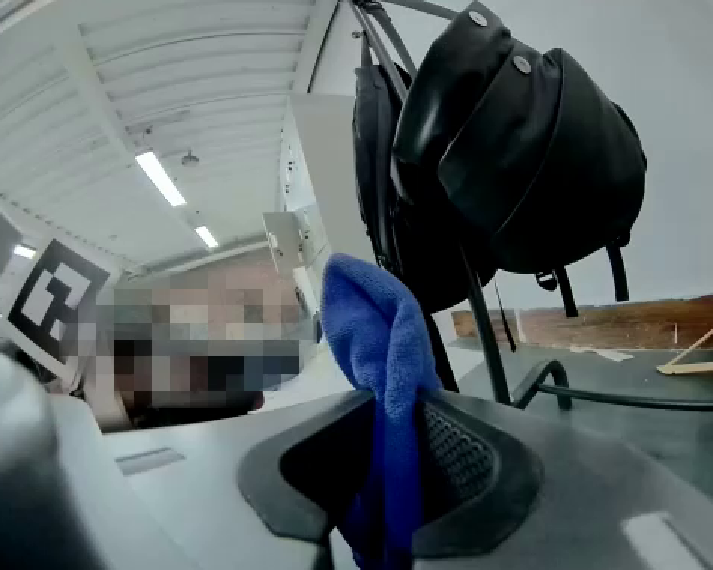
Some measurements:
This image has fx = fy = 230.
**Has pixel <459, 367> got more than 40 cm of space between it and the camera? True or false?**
true

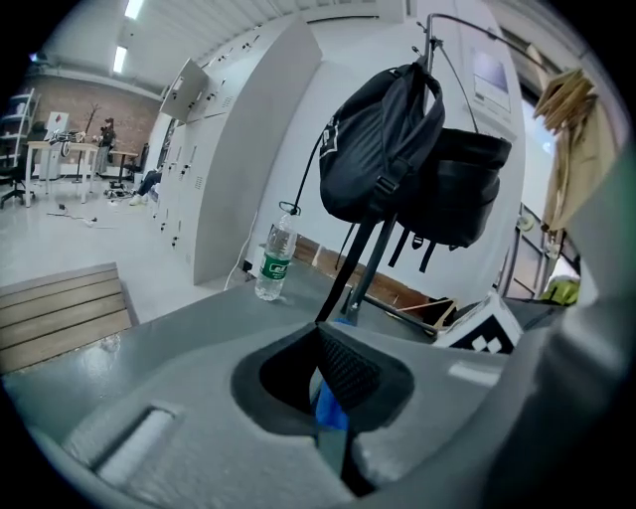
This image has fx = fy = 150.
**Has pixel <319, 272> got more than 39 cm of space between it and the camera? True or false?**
true

